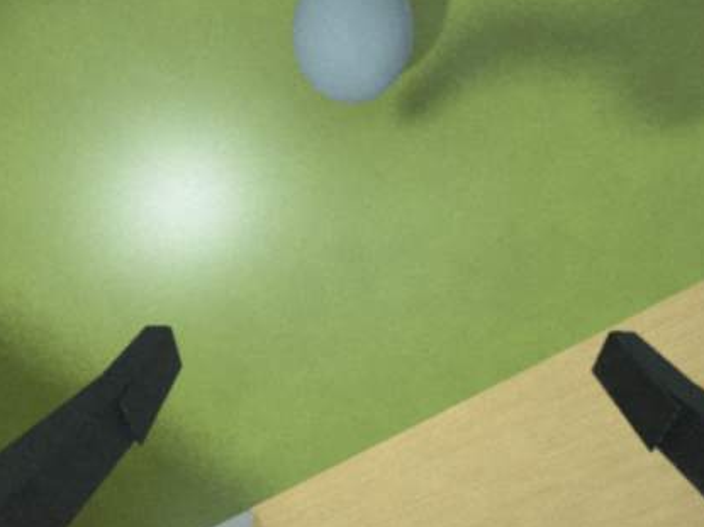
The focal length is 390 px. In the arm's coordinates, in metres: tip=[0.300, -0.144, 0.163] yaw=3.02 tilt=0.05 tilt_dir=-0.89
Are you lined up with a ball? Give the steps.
Ball: pixel (352, 31)
Going straight down, the gripper lands at: (376, 200)
Error right in the picture ~ -0.012 m
Error up in the picture ~ 0.067 m
Picture right, in the arm's axes = (cos(yaw), sin(yaw)) = (cos(3.02), sin(3.02)) = (-0.993, 0.121)
Picture up, in the arm's axes = (-sin(yaw), cos(yaw)) = (-0.121, -0.993)
Move = error right * picture right + error up * picture up = -0.012 * (-0.993, 0.121) + 0.067 * (-0.121, -0.993) = (0.004, -0.068) m
Goal = tip + move = (0.300, -0.144) + (0.004, -0.068) = (0.304, -0.212) m
Length of the move = sqrt(0.004**2 + (-0.068)**2) = 0.068 m
Lined up (within 0.02 m)? 0.068 >= 0.02, so no
